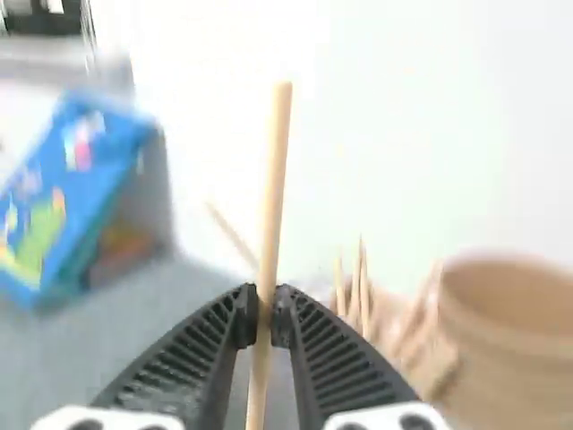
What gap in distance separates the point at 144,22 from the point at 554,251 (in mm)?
503

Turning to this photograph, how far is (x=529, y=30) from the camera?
0.31 m

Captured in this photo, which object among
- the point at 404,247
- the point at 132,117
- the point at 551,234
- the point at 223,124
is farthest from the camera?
the point at 132,117

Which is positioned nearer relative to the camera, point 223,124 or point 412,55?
point 412,55

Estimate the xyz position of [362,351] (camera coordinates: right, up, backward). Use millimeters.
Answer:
(15, -32, -95)

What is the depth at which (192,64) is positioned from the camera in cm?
47.7

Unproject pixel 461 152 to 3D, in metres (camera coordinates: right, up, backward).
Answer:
(0.148, 0.056, -0.364)

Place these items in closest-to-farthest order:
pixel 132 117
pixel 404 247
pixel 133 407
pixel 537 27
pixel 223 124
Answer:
pixel 133 407, pixel 537 27, pixel 404 247, pixel 223 124, pixel 132 117

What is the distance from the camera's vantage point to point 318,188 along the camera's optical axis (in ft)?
1.48

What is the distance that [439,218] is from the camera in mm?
395

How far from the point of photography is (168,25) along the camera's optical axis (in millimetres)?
473

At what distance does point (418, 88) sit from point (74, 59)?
43.5 cm

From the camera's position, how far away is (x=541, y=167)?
337 mm

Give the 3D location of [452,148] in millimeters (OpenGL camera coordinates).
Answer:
(141, 61, -367)

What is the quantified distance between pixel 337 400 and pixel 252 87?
0.41m

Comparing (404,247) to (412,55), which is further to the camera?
(404,247)

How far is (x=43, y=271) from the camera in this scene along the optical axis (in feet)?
1.58

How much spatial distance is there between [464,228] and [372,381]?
0.33 m

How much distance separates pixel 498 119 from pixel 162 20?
0.38 m

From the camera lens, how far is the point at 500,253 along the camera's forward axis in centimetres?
37.7

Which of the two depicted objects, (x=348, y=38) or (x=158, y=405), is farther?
(x=348, y=38)

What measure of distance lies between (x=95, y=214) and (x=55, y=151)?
123 millimetres

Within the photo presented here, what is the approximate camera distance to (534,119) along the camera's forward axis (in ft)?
1.07
